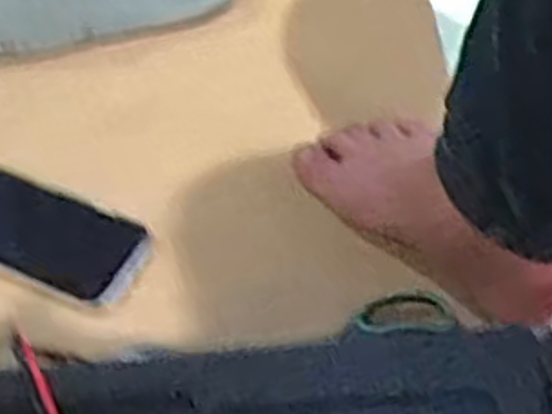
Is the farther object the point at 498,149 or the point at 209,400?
the point at 498,149

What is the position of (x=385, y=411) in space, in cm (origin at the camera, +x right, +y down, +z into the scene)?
(4.1, 7.5, 38.3)

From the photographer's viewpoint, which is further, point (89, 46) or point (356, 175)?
point (89, 46)

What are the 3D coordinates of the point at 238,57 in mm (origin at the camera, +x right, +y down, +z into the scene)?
(-34, -137, 957)

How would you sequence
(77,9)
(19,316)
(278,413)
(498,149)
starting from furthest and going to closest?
(77,9)
(19,316)
(498,149)
(278,413)

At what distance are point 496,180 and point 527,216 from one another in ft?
0.110

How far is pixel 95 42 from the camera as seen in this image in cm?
91.7

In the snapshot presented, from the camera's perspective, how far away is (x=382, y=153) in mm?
788

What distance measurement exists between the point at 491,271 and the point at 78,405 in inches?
14.73

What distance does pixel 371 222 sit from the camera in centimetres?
77.4

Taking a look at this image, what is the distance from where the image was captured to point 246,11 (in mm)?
948

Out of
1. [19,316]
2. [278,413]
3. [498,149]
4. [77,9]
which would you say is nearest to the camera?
[278,413]

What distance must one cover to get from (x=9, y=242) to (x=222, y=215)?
15.8cm

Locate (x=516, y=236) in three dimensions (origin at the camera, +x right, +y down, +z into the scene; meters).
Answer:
(0.160, 0.020, 0.685)

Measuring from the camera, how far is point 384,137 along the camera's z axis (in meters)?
0.804

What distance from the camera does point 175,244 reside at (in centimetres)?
78.5

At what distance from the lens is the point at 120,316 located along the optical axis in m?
0.776

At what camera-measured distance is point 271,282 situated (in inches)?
31.81

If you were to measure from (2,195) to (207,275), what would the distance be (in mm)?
172

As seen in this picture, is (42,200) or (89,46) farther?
(89,46)

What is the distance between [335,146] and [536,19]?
254 mm

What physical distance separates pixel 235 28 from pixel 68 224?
256mm

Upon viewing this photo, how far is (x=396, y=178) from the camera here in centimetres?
77.3
